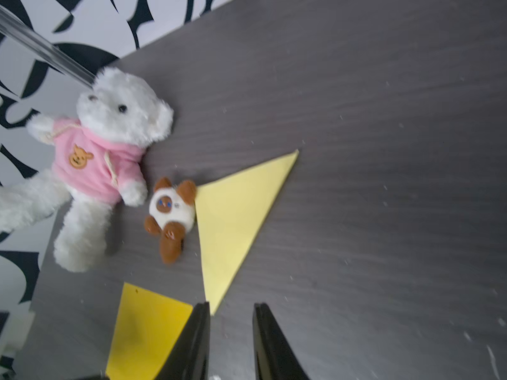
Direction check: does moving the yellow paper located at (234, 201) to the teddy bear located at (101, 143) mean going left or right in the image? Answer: Left
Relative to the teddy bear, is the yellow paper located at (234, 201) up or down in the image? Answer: Down
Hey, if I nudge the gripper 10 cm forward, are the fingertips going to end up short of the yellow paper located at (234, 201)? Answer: Yes
